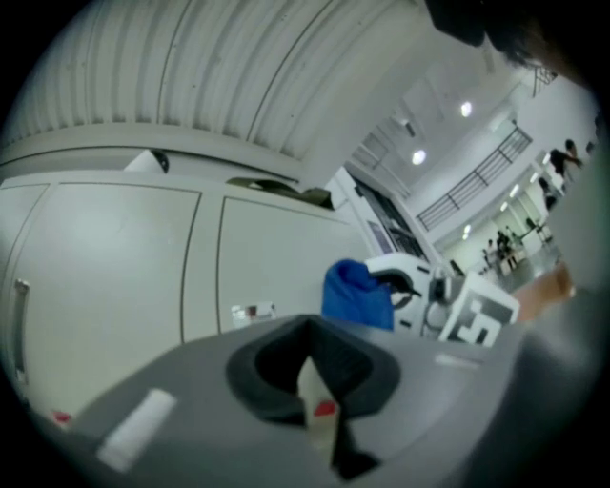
The cloth located at (357, 294) lies at a distance from the spot at (229, 183) of about 0.25 meters.
In this photo, of the spot at (229, 183) and the cloth located at (357, 294), the one closer to the camera is the cloth located at (357, 294).
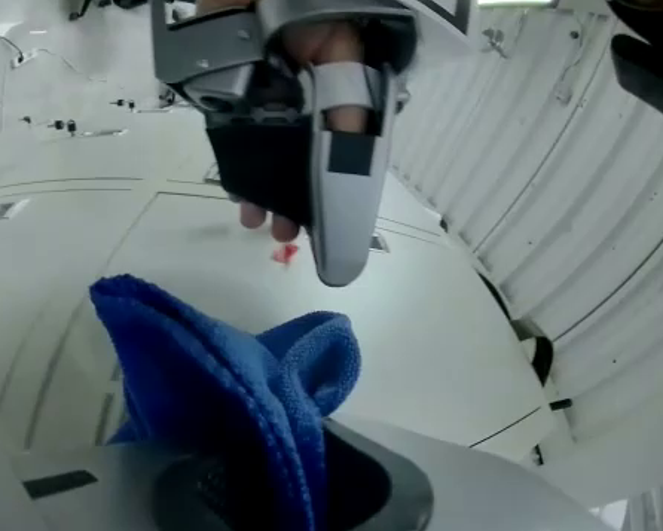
The locker doors located at (416, 332) lies at a distance from the spot at (382, 249) of about 0.11 meters.
In this photo, of the spot at (382, 249) and the locker doors located at (416, 332), the one closer to the camera is the locker doors located at (416, 332).
